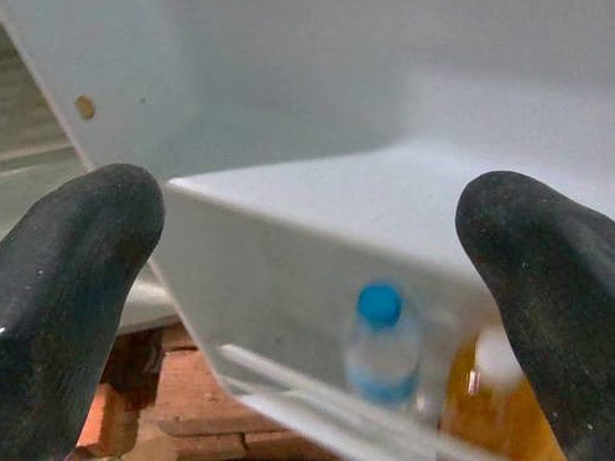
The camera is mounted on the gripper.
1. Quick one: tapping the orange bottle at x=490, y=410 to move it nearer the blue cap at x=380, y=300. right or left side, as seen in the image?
Right.
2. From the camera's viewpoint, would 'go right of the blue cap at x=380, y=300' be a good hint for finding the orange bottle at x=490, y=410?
Yes.
